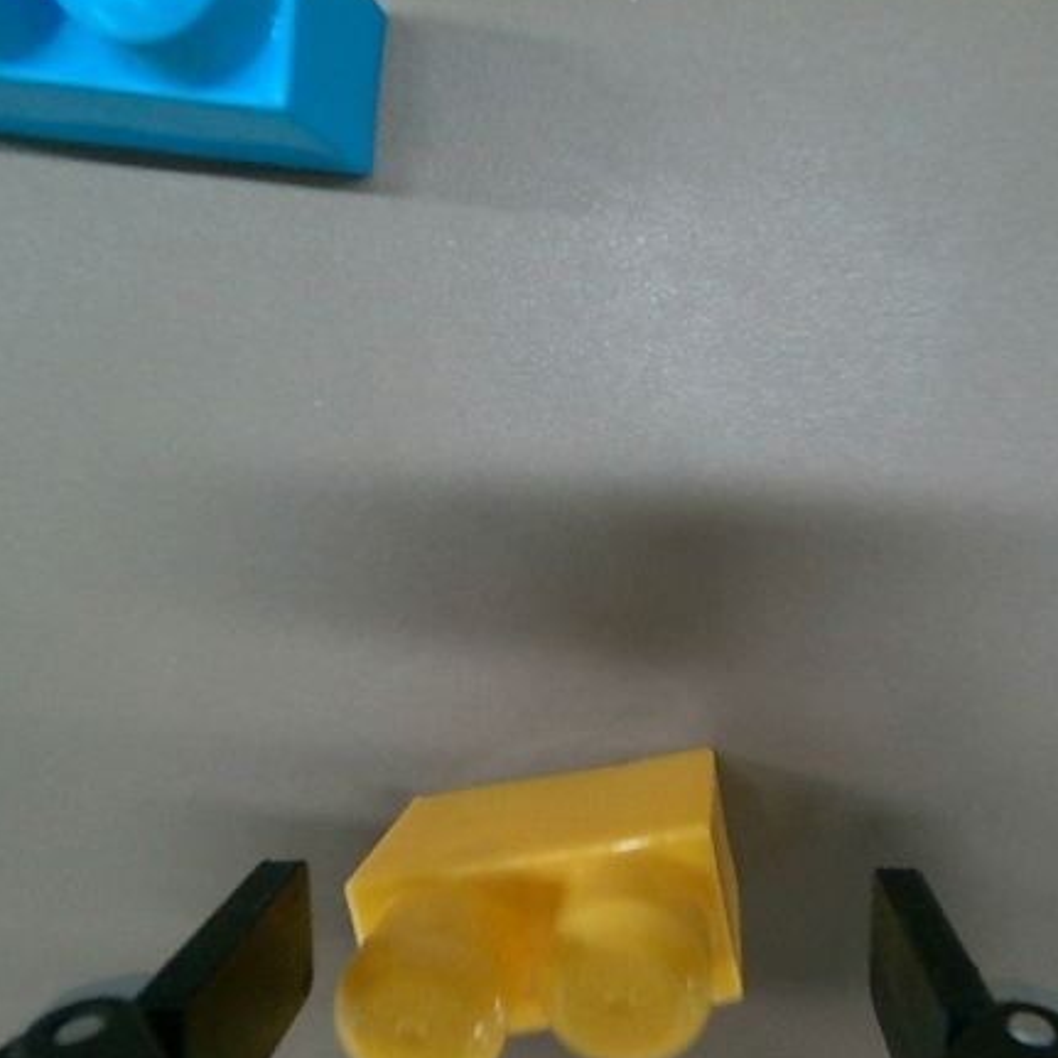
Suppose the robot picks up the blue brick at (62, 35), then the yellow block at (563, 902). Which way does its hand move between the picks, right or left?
right

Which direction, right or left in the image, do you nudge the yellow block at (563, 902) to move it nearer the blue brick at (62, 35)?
left

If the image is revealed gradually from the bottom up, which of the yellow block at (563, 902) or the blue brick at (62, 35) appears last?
the blue brick

